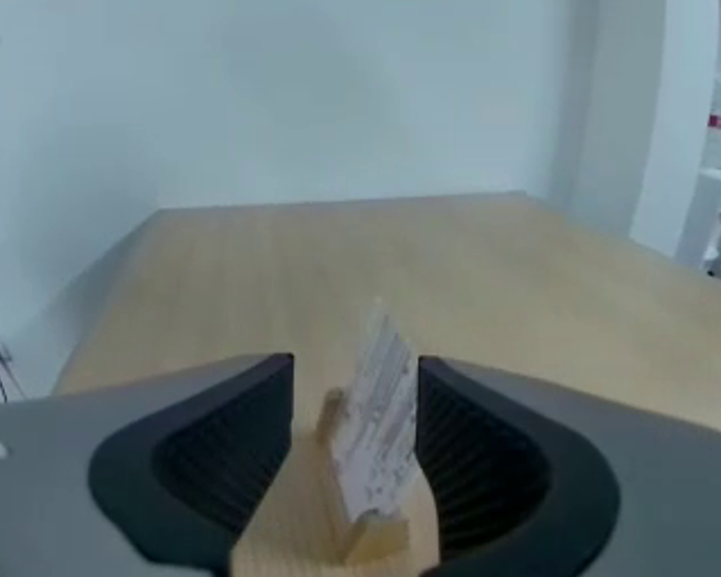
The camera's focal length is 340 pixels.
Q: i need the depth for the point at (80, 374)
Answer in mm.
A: 303 mm
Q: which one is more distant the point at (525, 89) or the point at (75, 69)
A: the point at (525, 89)
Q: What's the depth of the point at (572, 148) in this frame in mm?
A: 971 mm
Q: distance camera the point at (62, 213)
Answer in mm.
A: 609 mm
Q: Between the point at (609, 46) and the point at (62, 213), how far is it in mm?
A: 1596 mm
